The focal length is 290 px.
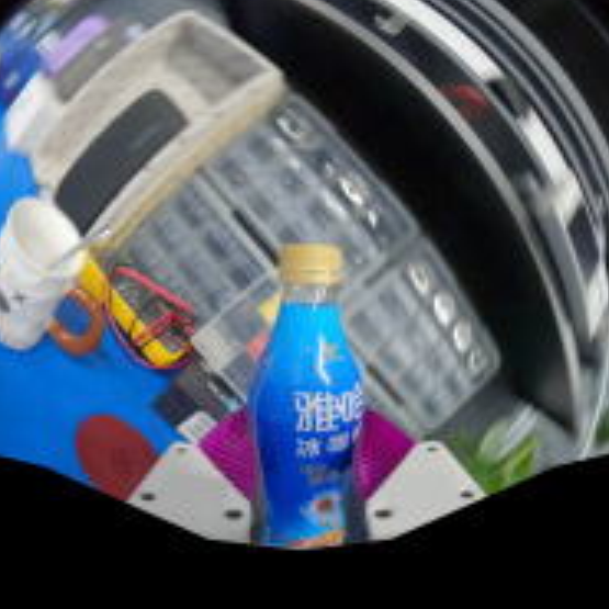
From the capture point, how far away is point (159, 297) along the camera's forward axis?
0.34 meters

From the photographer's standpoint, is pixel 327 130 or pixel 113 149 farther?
pixel 327 130

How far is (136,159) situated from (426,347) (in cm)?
48.0

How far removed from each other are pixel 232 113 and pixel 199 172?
0.340ft

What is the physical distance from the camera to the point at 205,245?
1.222 feet

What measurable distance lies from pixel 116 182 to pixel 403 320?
43.1cm

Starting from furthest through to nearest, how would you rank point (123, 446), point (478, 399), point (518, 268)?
point (478, 399), point (518, 268), point (123, 446)

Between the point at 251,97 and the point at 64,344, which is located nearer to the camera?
the point at 64,344

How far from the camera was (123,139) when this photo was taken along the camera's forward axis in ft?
0.85

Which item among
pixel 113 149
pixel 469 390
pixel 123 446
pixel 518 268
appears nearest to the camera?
pixel 123 446

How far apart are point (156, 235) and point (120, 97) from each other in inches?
10.87

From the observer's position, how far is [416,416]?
0.43m

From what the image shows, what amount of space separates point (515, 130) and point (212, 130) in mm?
496

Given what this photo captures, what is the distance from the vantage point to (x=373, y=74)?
272 millimetres

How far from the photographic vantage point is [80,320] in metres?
0.23

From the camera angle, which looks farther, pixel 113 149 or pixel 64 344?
pixel 113 149

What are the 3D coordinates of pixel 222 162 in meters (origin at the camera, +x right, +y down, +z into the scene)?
(-0.116, -0.198, 0.358)

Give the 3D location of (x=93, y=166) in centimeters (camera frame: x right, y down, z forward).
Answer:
(-27.1, -17.2, 25.9)

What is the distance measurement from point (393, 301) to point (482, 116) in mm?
392

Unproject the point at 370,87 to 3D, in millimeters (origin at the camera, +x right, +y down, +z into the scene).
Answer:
(92, -296, 303)

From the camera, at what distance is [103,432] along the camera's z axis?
17.7 cm

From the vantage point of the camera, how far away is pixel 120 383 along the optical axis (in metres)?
0.24

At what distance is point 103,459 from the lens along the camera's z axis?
157 millimetres
